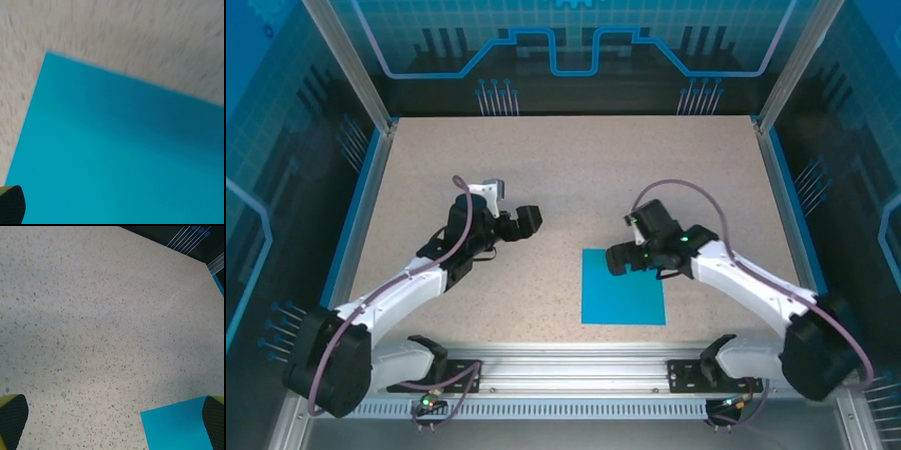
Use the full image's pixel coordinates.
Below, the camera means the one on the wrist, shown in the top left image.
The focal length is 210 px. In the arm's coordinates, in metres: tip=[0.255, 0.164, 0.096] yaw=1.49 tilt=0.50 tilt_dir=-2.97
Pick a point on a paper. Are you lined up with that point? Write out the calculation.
Paper: pixel (132, 164)
Where the gripper would land: (139, 160)
Gap right in the image ~ -0.005 m
Gap up in the image ~ -0.003 m
Image right, in the arm's axes = (cos(yaw), sin(yaw)) = (cos(1.49), sin(1.49)) = (0.081, 0.997)
Image up, in the arm's axes = (-sin(yaw), cos(yaw)) = (-0.997, 0.081)
Move = gap right * image right + gap up * image up = -0.005 * (0.081, 0.997) + (-0.003) * (-0.997, 0.081) = (0.003, -0.005) m
Target = tip + move = (0.255, 0.164) + (0.003, -0.005) = (0.258, 0.159) m
Distance to move = sqrt(0.003**2 + (-0.005)**2) = 0.006 m
Lined up (within 0.02 m)? 0.006 < 0.02, so yes
